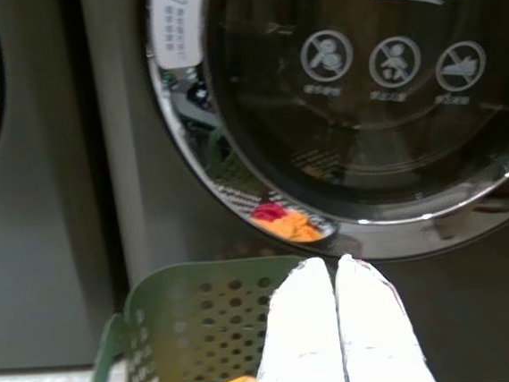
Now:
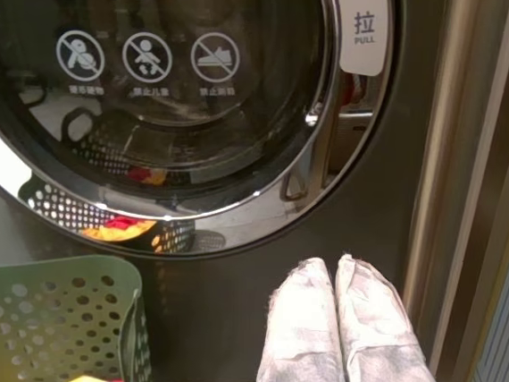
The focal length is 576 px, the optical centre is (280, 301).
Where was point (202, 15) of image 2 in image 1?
[460, 24]
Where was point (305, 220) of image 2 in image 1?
[496, 232]
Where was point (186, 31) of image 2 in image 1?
[439, 39]
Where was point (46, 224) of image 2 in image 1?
[243, 222]
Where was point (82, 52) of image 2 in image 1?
[329, 52]
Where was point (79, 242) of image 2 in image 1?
[265, 242]
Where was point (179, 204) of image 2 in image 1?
[380, 209]
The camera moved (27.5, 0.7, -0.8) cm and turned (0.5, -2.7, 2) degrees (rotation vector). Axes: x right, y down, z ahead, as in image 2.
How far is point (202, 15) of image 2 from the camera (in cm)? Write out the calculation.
Same point in image 1: (460, 24)
Lens distortion: small
Corrected for the turn = (460, 24) rotated by (-0.5, 2.7, -2) degrees = (480, 19)
Shift in x = 480 - 202 = 278 px
Pixels from centre = 480 - 280 = 200 px
Depth = (focal length * move right - pixels from centre * move ahead) / shift = (576 * 27.5 - 200 * (-0.8)) / 278 = (15840 - (-160)) / 278 = 16000 / 278 = 57.6 cm
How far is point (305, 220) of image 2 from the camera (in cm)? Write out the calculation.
Same point in image 1: (496, 232)
Lens distortion: small
Corrected for the turn = (496, 232) rotated by (-0.5, 2.7, -2) degrees = (525, 228)
Shift in x = 525 - 305 = 220 px
Pixels from centre = 525 - 280 = 245 px
Depth = (focal length * move right - pixels from centre * move ahead) / shift = (576 * 27.5 - 245 * (-0.8)) / 220 = (15840 - (-196)) / 220 = 16036 / 220 = 72.9 cm
